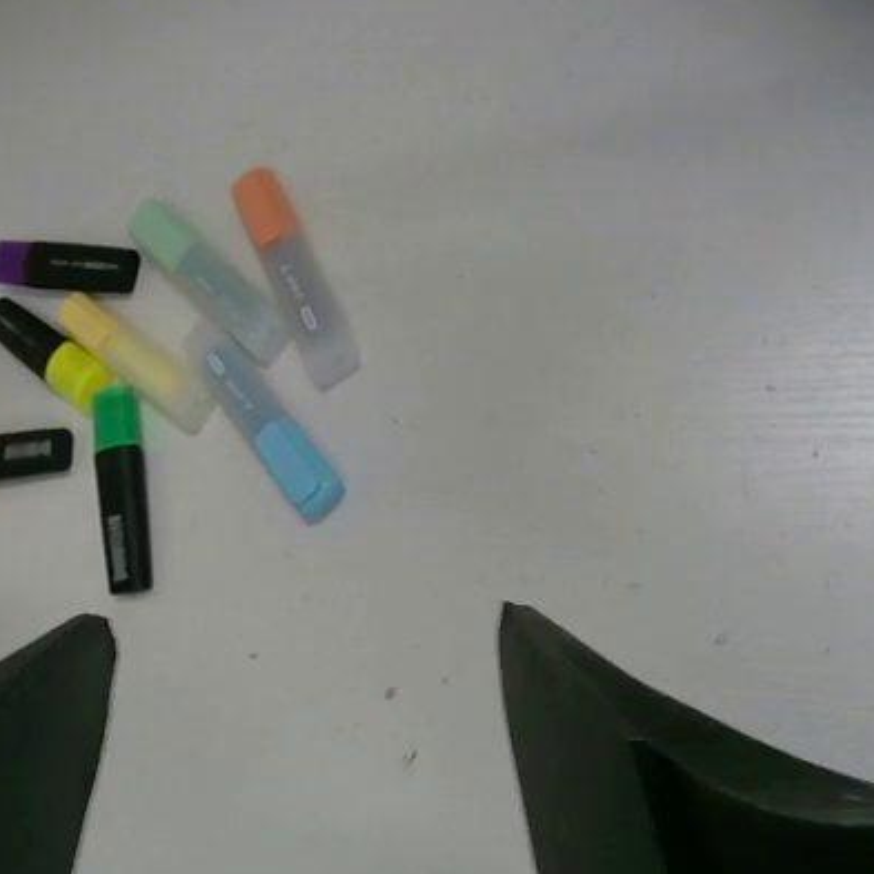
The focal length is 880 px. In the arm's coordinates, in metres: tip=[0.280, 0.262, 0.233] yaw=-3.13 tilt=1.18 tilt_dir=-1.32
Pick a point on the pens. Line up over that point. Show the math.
Pens: pixel (296, 465)
Where the gripper would land: (611, 680)
Error right in the picture: about -0.121 m
Error up in the picture: about 0.096 m
Picture right, in the arm's axes = (cos(yaw), sin(yaw)) = (cos(-3.13), sin(-3.13)) = (-1.000, -0.012)
Picture up, in the arm's axes = (-sin(yaw), cos(yaw)) = (0.012, -1.000)
Move = error right * picture right + error up * picture up = -0.121 * (-1.000, -0.012) + 0.096 * (0.012, -1.000) = (0.122, -0.095) m
New position = tip + move = (0.280, 0.262) + (0.122, -0.095) = (0.402, 0.167) m
Distance to move = sqrt(0.122^2 + (-0.095)^2) = 0.155 m
Lined up already (within 0.02 m)? 0.155 >= 0.02, so no
